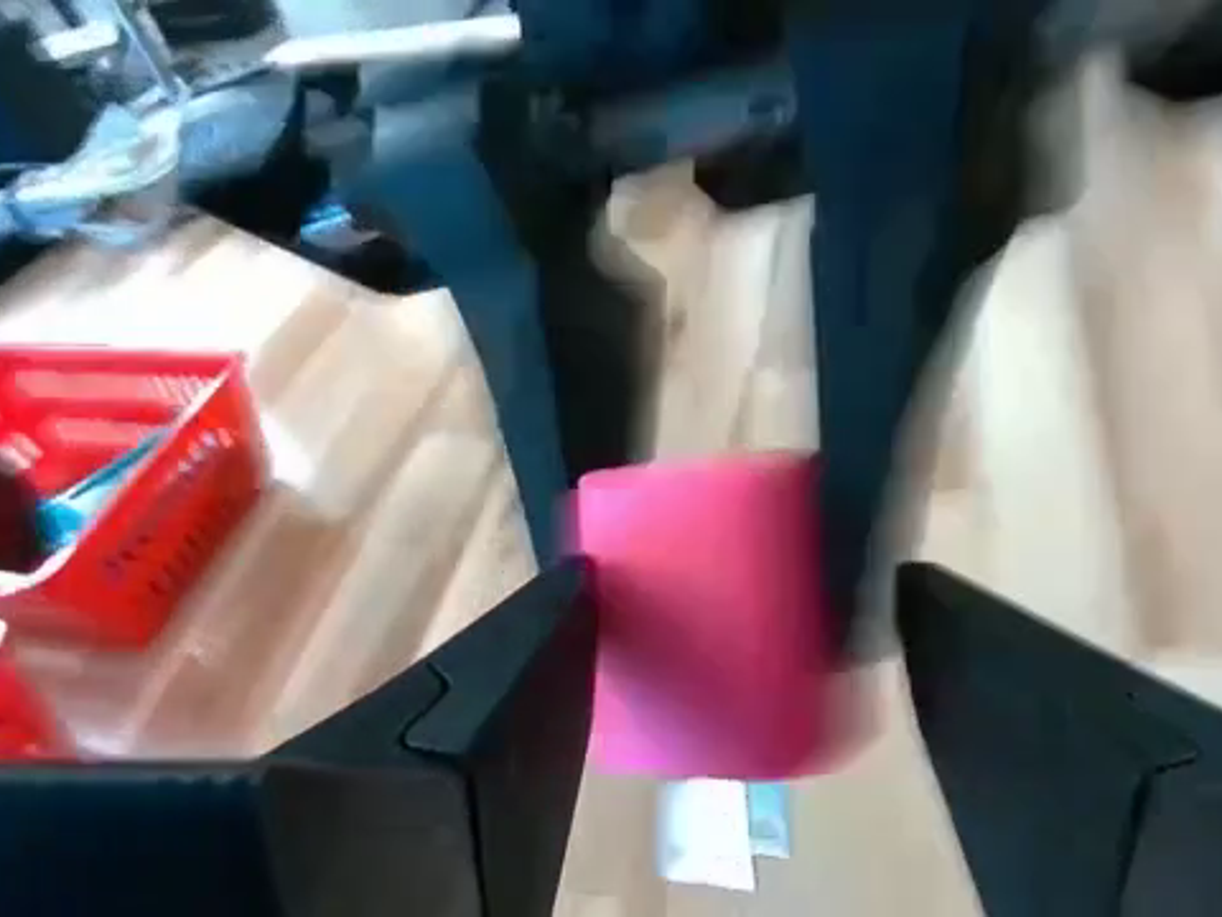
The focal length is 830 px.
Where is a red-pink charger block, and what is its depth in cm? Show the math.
Position in the image: (698, 533)
Endpoints: (694, 464), (714, 775)
Apparent span = √((714 − 694)² + (775 − 464)²) = 312 px
Physical span ≈ 3.9 cm
Distance = focal length × physical span ÷ apparent span = 830 × 3.9 ÷ 312 = 10.4 cm
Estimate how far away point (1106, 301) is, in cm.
36.4
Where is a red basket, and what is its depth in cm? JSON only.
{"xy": [64, 406], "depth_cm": 37.3}
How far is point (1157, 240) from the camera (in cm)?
39.3
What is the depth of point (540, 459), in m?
0.126
